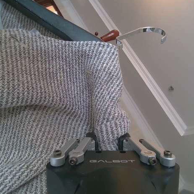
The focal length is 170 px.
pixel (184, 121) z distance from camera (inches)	105
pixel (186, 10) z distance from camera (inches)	69
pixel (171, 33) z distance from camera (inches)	82
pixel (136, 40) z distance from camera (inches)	113
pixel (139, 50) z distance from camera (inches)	114
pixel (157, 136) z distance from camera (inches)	140
